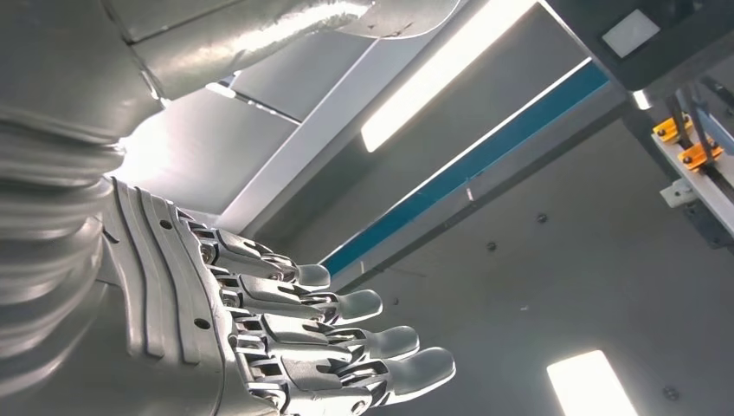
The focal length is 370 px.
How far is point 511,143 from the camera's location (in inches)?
46.42

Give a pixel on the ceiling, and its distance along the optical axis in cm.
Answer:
(537, 260), 146.7 cm

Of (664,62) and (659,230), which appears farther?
(659,230)

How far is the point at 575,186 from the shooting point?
138.4 centimetres

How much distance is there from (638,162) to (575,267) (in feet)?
1.384

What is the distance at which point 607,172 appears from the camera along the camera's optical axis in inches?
51.93

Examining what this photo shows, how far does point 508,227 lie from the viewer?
1.541 metres

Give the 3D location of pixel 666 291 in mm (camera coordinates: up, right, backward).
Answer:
(-258, 983, -1205)

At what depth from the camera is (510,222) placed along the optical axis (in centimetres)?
153.4

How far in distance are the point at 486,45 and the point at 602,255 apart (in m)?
0.843

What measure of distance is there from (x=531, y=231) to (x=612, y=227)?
0.277 meters

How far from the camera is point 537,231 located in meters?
1.470

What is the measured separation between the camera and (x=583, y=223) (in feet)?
4.483

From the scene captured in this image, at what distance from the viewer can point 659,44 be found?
292 mm

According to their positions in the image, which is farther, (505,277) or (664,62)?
(505,277)

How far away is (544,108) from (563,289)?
2.300 feet

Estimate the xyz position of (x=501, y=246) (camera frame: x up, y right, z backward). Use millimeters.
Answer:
(-142, 567, -1558)
